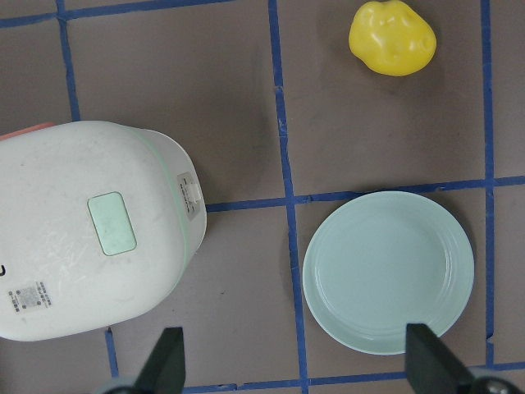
(1) Find the true width of the pale green rectangular button.
Solution: 2.6 centimetres
(2) The pale green rectangular button: how long?
Solution: 4.5 centimetres
(3) I'm trying to tell which is farther from the camera, the green plate or the pale green rectangular button.
Solution: the green plate
